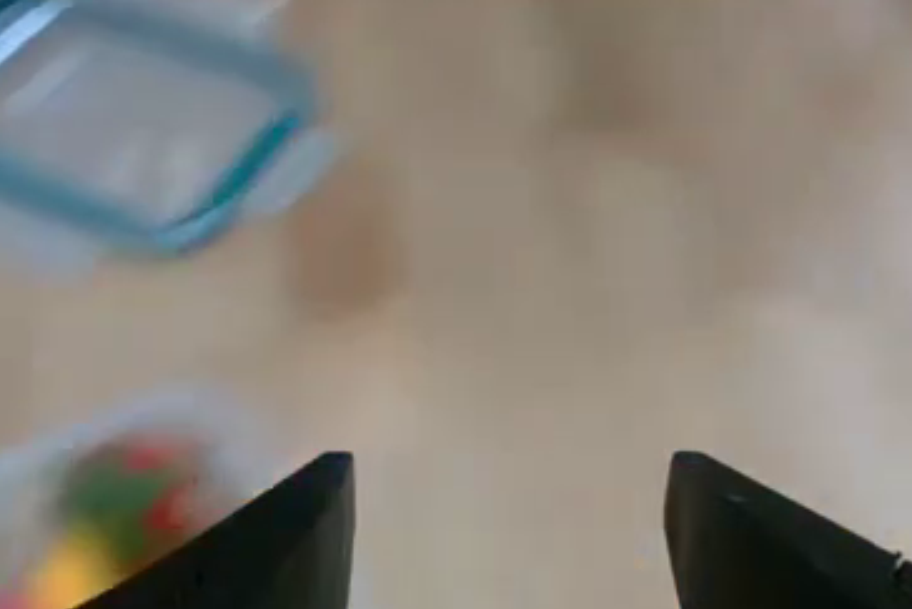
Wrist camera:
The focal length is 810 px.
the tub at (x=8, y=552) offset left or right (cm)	left by 15
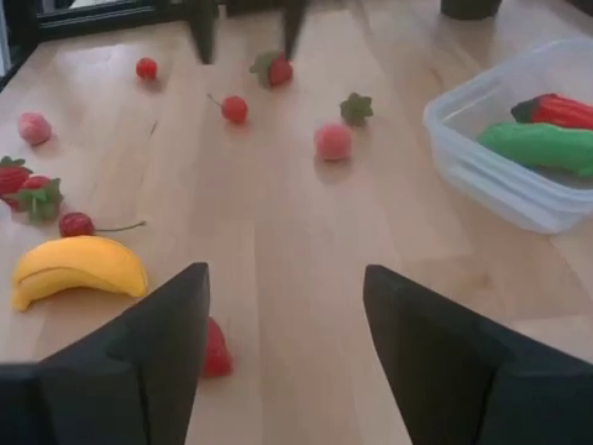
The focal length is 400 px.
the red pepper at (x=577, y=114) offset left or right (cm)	right by 23
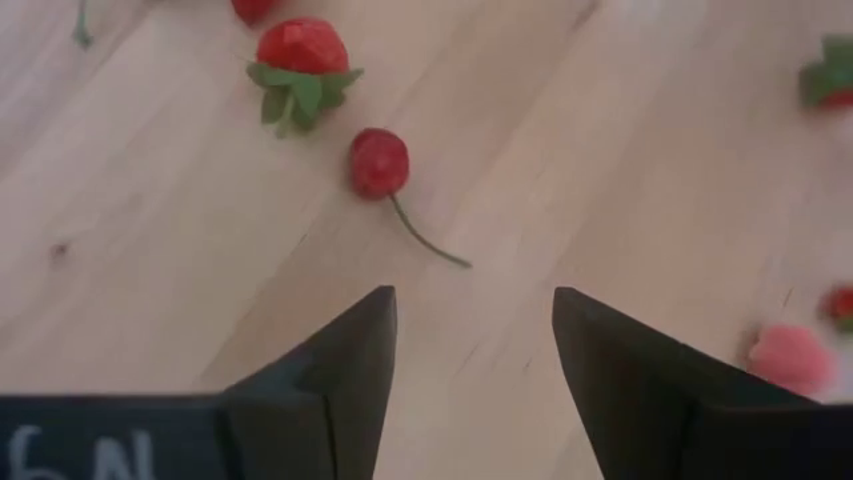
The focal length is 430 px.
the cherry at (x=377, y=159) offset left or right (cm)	left by 3
